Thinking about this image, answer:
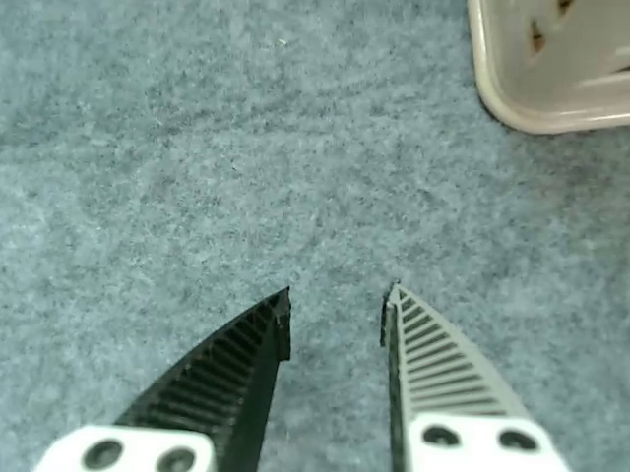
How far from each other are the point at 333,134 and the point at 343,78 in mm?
17

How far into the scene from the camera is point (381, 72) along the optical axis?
5.10 inches

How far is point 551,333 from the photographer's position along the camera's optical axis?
11.9 centimetres

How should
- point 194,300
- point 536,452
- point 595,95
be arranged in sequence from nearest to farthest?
point 536,452
point 595,95
point 194,300

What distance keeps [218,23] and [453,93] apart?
73 millimetres

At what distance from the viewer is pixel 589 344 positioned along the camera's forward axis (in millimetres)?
117

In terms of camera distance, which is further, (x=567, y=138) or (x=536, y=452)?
(x=567, y=138)

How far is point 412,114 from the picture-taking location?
0.419ft

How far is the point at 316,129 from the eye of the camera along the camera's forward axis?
13.1 centimetres

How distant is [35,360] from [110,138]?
7.3 cm

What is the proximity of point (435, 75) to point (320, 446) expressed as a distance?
110mm

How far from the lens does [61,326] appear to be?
138 mm

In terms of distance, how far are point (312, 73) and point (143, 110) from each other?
53 mm

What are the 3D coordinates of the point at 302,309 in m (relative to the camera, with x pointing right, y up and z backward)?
(-0.003, -0.021, -0.128)

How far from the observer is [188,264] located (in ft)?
0.438

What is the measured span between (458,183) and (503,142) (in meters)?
0.017

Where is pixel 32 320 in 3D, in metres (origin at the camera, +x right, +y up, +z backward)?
(-0.088, -0.026, -0.140)

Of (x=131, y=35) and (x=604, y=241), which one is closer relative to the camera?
(x=604, y=241)

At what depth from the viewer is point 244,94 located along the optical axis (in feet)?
0.439

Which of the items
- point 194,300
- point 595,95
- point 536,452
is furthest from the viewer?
point 194,300

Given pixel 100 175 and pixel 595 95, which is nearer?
pixel 595 95

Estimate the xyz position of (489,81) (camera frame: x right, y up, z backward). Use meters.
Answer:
(0.048, 0.043, -0.122)

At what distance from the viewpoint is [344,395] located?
12.4cm
